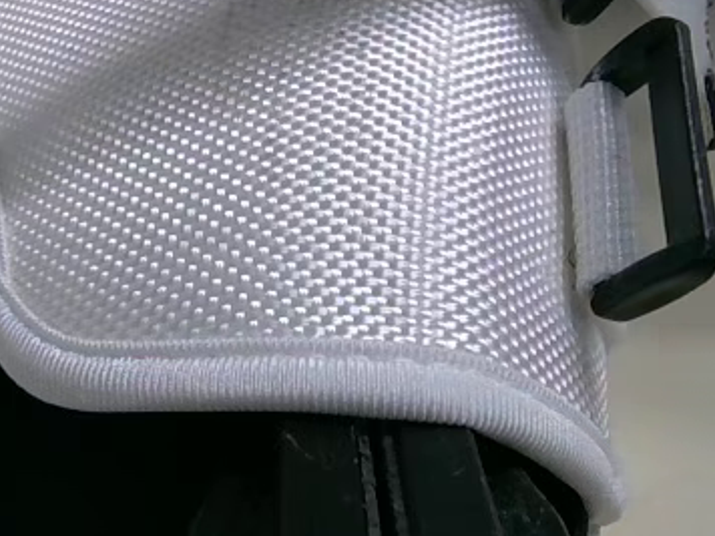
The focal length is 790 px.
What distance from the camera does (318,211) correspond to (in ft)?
0.261

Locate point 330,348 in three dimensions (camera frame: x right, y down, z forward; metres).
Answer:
(-0.002, 0.007, 0.069)

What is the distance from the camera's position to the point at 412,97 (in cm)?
9.0

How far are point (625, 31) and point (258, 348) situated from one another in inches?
2.80

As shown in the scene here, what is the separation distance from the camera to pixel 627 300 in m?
0.091

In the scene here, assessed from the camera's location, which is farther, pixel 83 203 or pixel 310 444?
pixel 83 203

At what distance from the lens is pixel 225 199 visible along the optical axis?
0.082 meters

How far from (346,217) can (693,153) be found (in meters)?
0.043

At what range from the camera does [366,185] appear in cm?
8.2

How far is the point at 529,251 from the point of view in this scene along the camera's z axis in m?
0.088

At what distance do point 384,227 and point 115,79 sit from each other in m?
0.045

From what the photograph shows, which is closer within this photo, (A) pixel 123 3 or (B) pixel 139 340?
(B) pixel 139 340

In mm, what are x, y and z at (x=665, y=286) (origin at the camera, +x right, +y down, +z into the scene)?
(33, 2, 90)

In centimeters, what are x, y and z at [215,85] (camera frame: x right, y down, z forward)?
(-1.7, -2.2, 9.4)

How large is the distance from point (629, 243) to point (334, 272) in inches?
1.48

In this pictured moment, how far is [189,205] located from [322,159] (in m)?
0.015

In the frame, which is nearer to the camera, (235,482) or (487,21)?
(235,482)

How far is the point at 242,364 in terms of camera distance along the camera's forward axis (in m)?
0.070

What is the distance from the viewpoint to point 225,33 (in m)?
0.099

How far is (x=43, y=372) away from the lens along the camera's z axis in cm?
8.0

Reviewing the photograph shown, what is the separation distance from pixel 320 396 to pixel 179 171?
3.3cm
